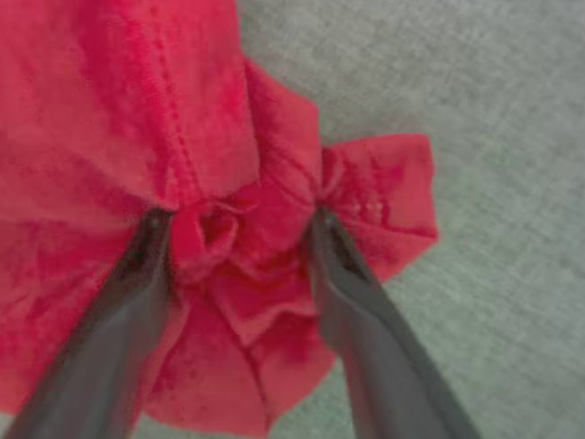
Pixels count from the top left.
Measured in 3D, the distance from point (214, 269) to point (432, 51) is 7 cm.
From the viewpoint of this photo, point (214, 269) is 10 cm away.
The camera sees point (468, 240) at a depth of 10 cm.
The estimated distance from point (101, 196) to point (270, 433) is 7 cm.
